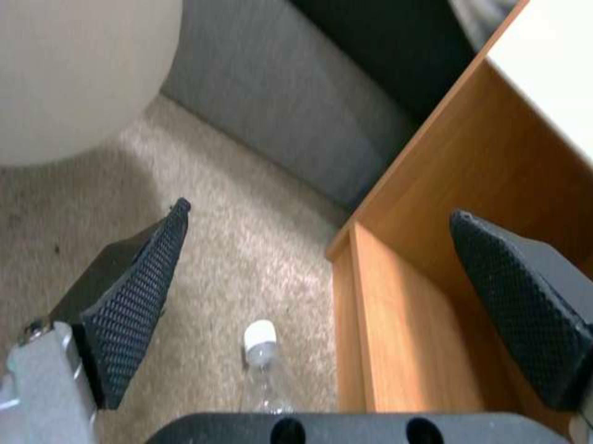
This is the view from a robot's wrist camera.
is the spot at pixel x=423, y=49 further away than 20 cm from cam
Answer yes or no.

Yes

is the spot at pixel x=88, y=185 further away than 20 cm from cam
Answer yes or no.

Yes

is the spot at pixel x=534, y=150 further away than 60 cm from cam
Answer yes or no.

No

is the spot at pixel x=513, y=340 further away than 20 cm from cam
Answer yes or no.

No

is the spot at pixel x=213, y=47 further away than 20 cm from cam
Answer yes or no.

Yes

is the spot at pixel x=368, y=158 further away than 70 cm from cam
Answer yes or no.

No

